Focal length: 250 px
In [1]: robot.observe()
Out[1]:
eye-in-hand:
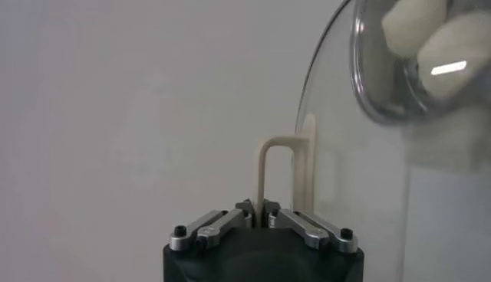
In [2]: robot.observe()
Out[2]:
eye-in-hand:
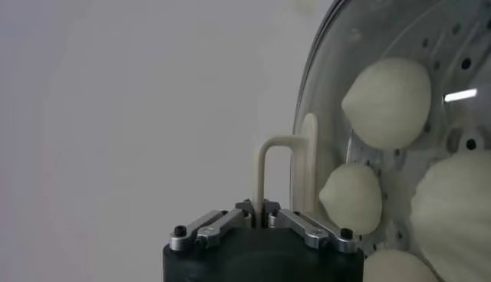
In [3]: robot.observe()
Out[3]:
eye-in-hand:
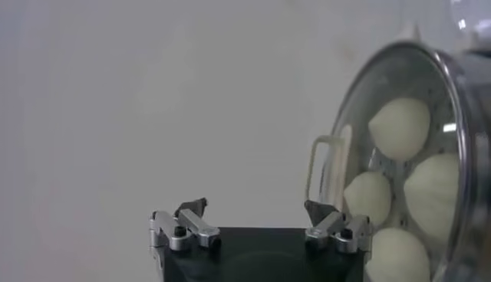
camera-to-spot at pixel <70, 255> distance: 59.3 centimeters.
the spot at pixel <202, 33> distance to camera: 67.6 centimeters.
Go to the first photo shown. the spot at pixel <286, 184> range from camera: 56.6 centimeters.
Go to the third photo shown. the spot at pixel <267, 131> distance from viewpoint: 66.0 centimeters.
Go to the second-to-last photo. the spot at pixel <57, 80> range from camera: 48.3 centimeters.
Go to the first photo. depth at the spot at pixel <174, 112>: 56.4 centimeters.
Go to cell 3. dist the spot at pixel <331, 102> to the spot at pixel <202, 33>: 39.3 centimeters.
